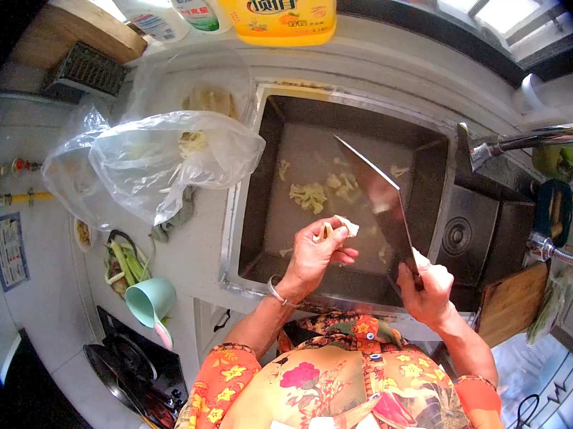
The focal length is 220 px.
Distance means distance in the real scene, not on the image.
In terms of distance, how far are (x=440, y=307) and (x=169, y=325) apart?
0.617m

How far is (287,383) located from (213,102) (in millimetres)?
414

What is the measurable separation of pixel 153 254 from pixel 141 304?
132 mm

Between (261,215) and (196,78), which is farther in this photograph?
(261,215)

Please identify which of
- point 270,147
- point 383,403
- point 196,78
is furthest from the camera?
point 270,147

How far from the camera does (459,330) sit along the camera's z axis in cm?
20.9

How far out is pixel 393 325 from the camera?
1.303 ft

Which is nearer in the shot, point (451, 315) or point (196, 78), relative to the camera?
point (451, 315)

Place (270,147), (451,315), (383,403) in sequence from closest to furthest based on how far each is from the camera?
(383,403), (451,315), (270,147)

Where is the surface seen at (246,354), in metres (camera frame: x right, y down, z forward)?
(-0.058, 0.188, 0.254)

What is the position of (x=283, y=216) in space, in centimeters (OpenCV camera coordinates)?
(-0.6, 0.6, 55.6)

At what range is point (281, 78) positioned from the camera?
369mm

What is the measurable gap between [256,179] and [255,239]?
0.503 feet

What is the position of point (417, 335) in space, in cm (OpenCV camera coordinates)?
(31.5, 29.5, 41.1)

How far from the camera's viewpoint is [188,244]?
1.460 ft

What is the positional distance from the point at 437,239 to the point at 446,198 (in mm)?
83

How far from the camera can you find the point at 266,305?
0.300 meters

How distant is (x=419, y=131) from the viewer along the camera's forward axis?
0.462 m

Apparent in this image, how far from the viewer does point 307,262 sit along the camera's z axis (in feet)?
0.958

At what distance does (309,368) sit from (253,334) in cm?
12.4

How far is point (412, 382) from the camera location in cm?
16.6

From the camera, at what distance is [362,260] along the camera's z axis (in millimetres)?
529

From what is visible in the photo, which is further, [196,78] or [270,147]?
[270,147]
